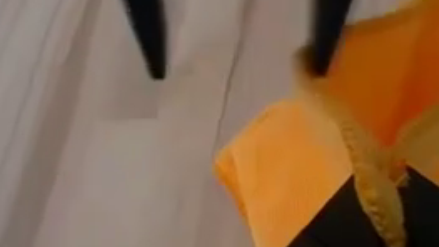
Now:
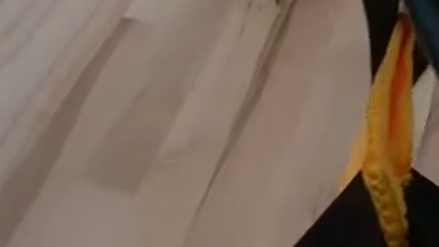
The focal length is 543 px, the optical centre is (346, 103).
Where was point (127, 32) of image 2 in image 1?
out of view
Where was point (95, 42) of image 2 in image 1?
out of view
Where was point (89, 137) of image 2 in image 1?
[101, 76]
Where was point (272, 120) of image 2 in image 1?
[281, 0]
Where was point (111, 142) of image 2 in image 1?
[122, 74]
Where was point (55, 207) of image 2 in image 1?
[84, 153]
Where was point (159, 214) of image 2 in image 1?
[184, 132]
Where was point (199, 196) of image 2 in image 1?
[220, 102]
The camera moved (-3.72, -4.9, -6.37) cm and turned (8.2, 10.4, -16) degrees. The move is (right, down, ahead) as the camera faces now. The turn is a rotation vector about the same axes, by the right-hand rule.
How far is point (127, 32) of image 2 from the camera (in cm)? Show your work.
In image 1: out of view, so can't triangulate
Estimated depth ≈ 46.5 cm
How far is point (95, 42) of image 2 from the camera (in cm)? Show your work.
In image 1: out of view, so can't triangulate
Estimated depth ≈ 45.8 cm
